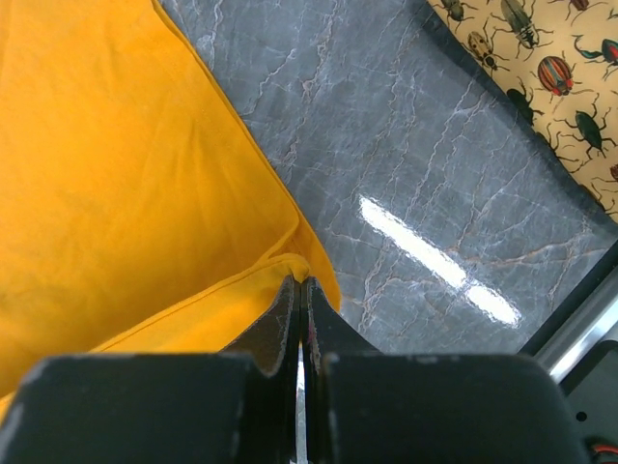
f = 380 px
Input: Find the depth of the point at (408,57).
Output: 8.9 in
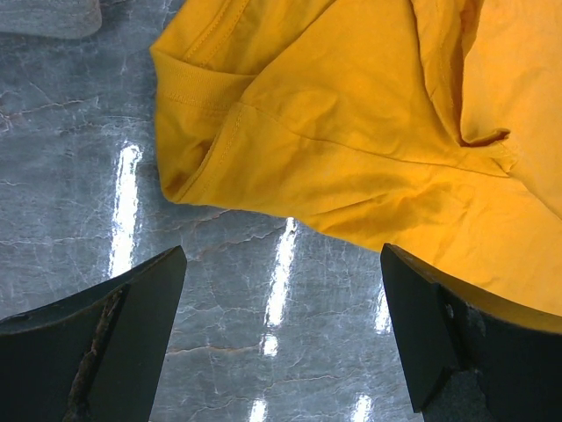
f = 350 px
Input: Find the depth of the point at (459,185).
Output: 9.3 in
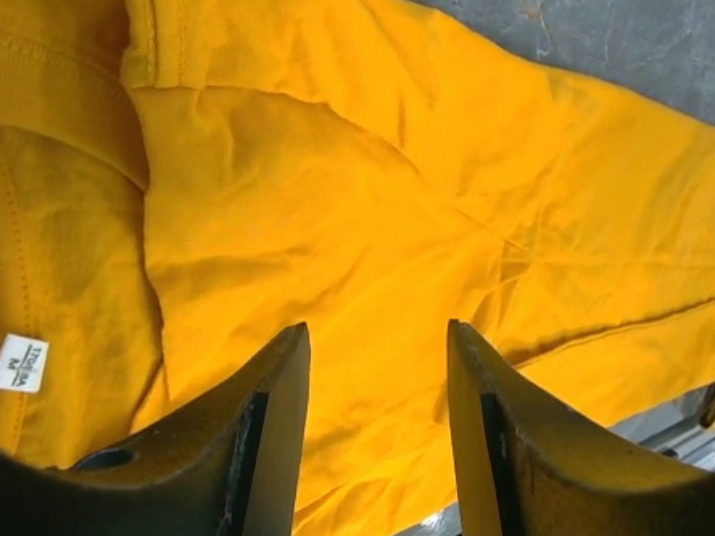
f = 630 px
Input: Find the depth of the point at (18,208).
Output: 6.1 in
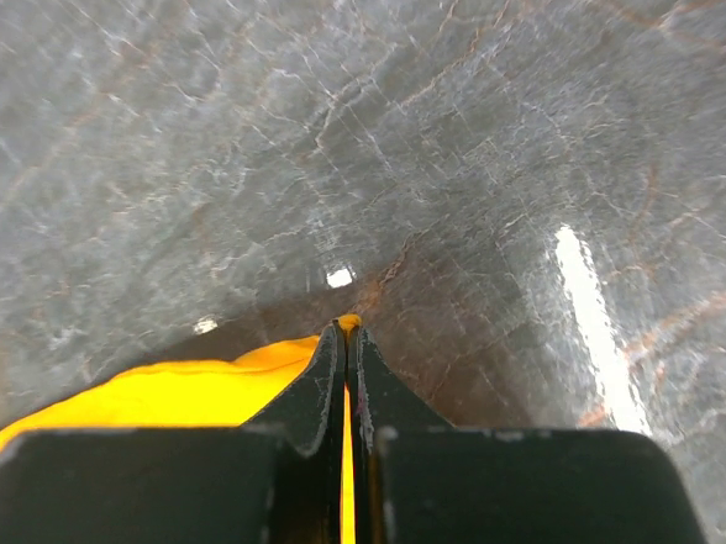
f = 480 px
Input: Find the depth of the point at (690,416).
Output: 7.8 in
